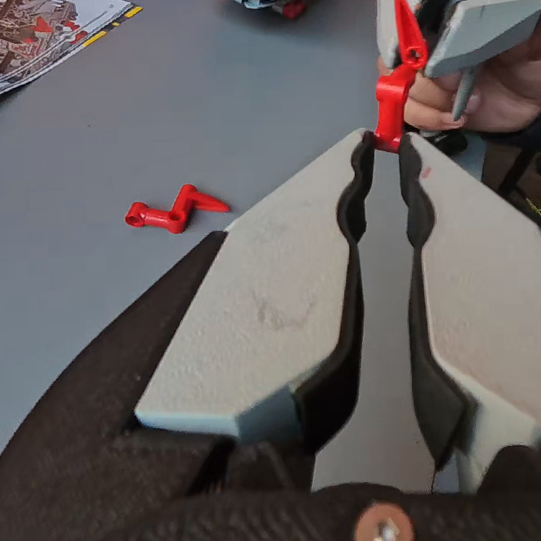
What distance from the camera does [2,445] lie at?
186 mm

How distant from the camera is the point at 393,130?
0.443 feet

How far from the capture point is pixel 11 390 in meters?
0.195

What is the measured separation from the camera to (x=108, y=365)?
0.081 meters

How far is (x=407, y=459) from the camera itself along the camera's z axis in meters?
0.189

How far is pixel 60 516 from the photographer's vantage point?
0.067 meters

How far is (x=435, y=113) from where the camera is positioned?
245mm

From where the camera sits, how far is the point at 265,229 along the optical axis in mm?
99
